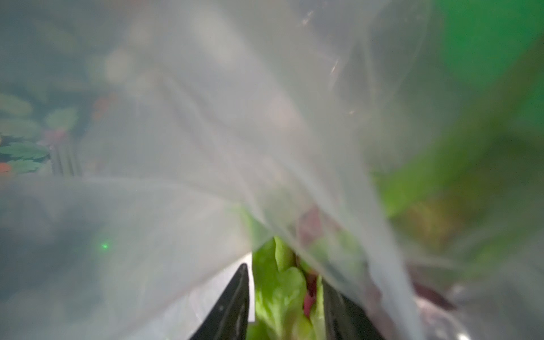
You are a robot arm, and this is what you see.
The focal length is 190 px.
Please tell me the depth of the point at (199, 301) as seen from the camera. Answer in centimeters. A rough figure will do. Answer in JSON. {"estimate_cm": 24}
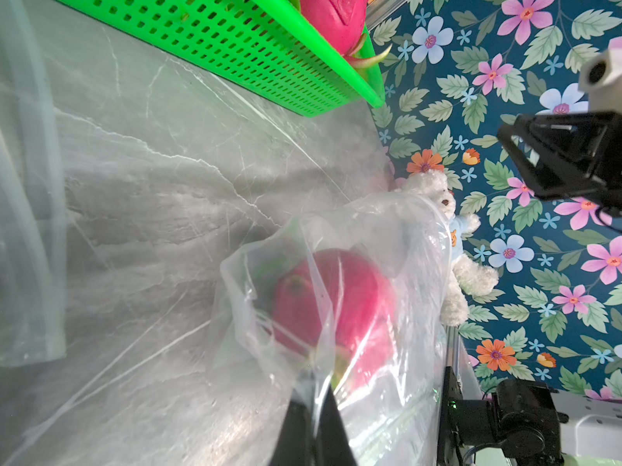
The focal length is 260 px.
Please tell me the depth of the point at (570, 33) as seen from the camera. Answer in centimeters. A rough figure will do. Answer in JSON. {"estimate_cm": 50}
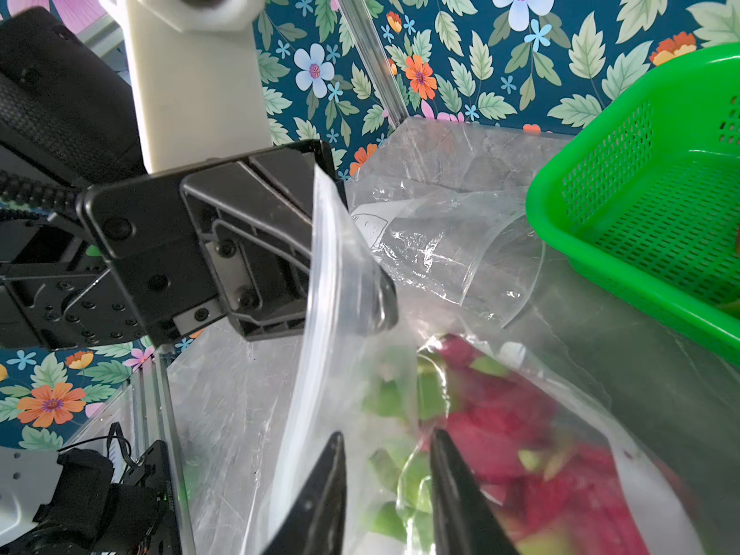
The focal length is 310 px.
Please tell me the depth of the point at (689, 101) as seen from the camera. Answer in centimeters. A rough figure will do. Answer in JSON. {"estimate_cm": 32}
